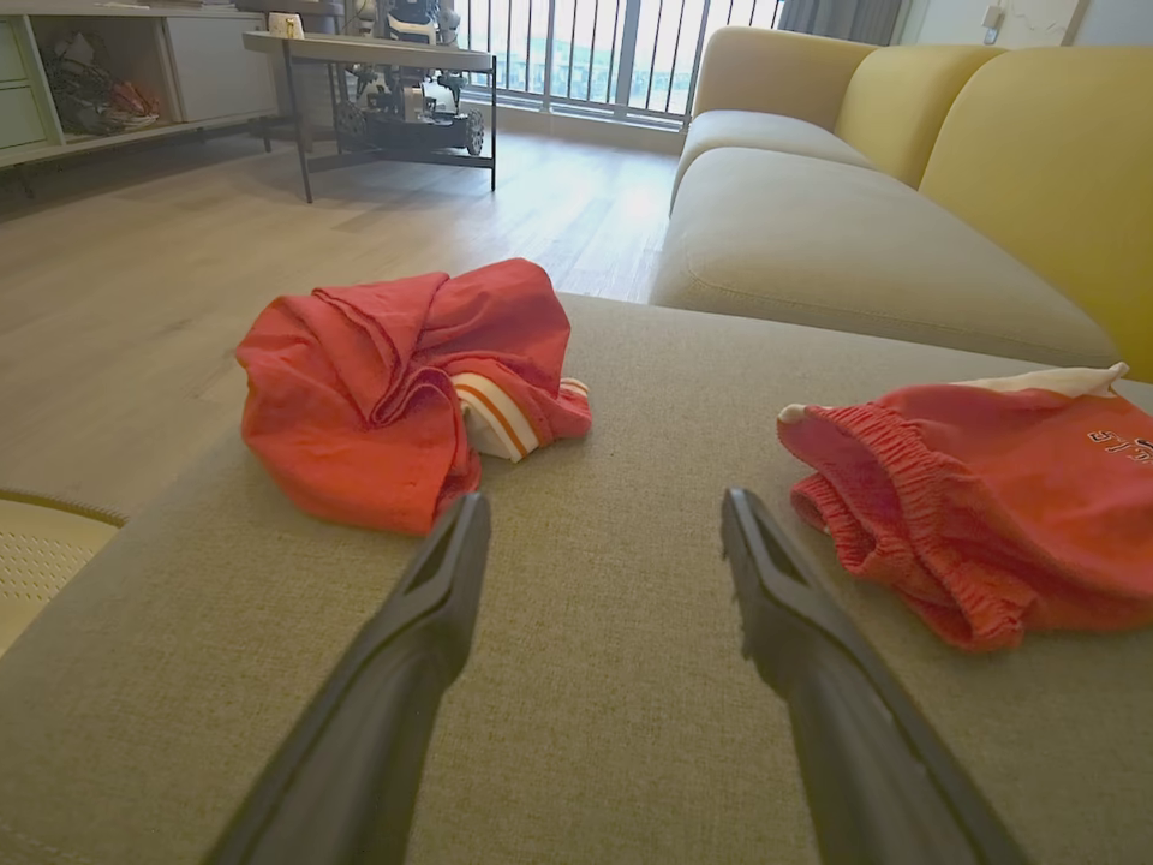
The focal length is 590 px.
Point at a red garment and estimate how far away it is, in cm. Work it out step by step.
Pixel: (353, 352)
Edge pixels: (242, 430), (559, 383)
Size in the image = sqrt((559 - 242)^2 + (430 - 383)^2) = 320 px
Real size ≈ 15.5 cm
Distance = focal length * real size / size in the image = 590 * 15.5 / 320 = 28.6 cm
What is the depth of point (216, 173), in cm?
213.4
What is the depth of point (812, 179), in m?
1.223
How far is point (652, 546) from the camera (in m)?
0.266
